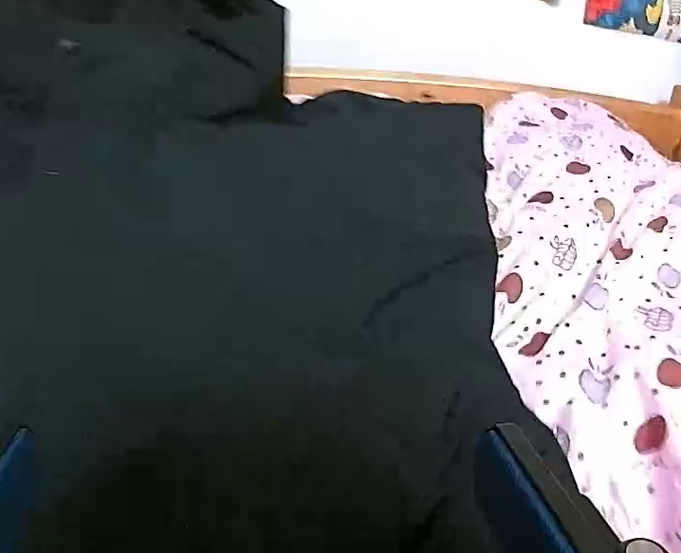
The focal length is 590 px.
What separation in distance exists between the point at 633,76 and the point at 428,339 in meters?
0.517

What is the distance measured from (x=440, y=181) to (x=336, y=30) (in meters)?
0.323

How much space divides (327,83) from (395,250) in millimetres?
304

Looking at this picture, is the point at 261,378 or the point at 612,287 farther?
the point at 612,287

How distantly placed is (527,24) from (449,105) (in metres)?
0.280

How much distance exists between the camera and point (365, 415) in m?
0.230

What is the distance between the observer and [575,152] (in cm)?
40.1

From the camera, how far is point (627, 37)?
56.1 centimetres

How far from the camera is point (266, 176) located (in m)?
0.315

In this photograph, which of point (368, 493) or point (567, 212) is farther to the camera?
point (567, 212)

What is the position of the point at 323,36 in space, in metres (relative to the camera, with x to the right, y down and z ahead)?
(-0.012, -0.247, 0.568)

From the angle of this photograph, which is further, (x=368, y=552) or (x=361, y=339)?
(x=361, y=339)

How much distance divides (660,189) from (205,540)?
14.20 inches

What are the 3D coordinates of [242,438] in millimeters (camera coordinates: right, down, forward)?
(-36, 61, 213)

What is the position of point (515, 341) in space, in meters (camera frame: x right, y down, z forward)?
(0.087, 0.032, 0.280)

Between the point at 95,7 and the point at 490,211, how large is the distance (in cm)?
30.2

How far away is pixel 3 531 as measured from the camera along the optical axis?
8.3 cm

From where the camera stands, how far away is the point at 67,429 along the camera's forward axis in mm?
192

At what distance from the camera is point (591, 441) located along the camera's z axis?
229 millimetres

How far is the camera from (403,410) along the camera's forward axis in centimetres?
23.3

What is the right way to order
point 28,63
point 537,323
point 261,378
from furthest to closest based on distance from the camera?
point 28,63 → point 537,323 → point 261,378

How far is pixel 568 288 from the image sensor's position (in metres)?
0.299

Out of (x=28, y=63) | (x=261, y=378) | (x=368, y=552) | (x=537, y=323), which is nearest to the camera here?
(x=368, y=552)
